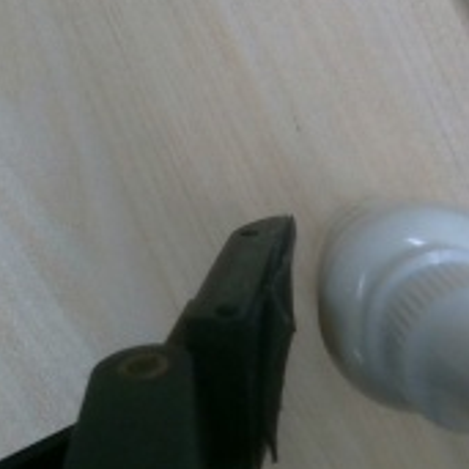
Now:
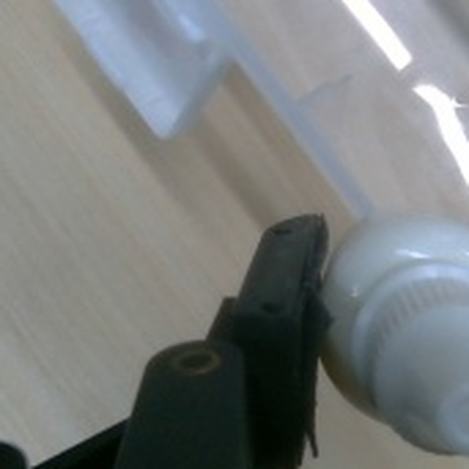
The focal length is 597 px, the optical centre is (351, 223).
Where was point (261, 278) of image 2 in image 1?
on the gripper
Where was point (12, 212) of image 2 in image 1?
[198, 67]
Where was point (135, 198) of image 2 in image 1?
[438, 86]
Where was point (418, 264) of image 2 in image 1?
moved
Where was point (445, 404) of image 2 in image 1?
moved
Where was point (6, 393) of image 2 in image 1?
hidden
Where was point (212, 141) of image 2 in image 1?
out of view
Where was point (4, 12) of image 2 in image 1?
out of view
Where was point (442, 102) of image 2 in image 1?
out of view
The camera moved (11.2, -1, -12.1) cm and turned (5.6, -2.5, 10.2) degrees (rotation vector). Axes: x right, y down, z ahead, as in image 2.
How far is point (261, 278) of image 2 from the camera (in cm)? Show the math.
In image 1: it moves with the camera, so can't triangulate
Depth by eye ~ 8.5 cm
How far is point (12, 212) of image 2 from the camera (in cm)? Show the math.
In image 1: (198, 67)
Lens distortion: small
Corrected for the turn = (198, 67) rotated by (-5.6, 2.5, -10.2) degrees = (209, 155)
Shift in x = 209 - 12 = 197 px
Pixels from centre = 209 - 351 = -142 px
Depth = (focal length * move right - pixels from centre * move ahead) / shift = (597 * 11.2 - (-142) * (-12.1)) / 197 = (6686.4 - 1718.2) / 197 = 4968.2 / 197 = 25.2 cm
